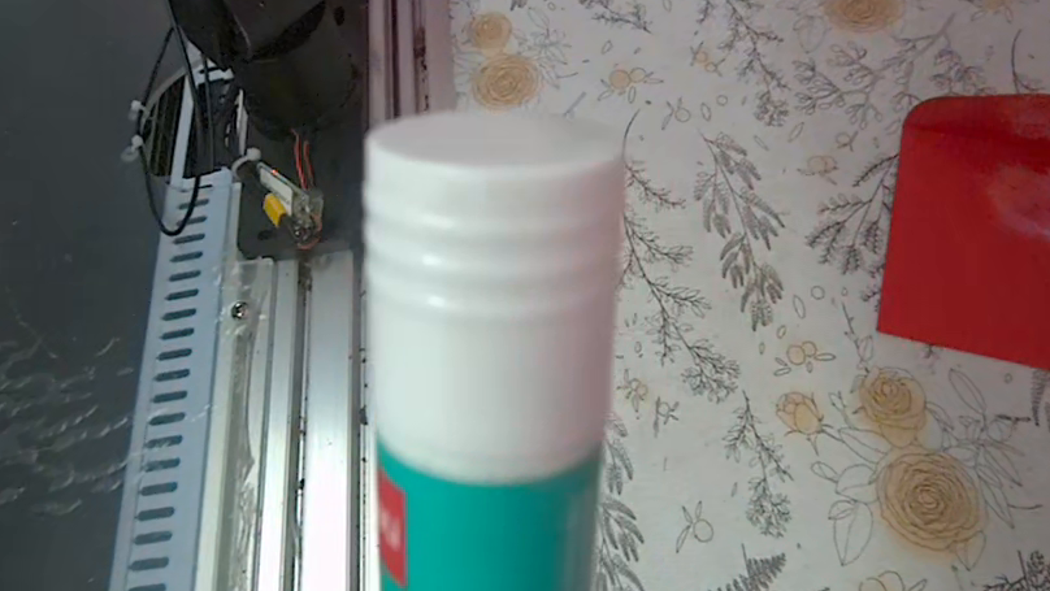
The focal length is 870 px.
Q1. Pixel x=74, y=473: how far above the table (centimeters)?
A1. Its height is 0.0 cm.

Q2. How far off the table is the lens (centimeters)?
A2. The camera is at 35.8 cm.

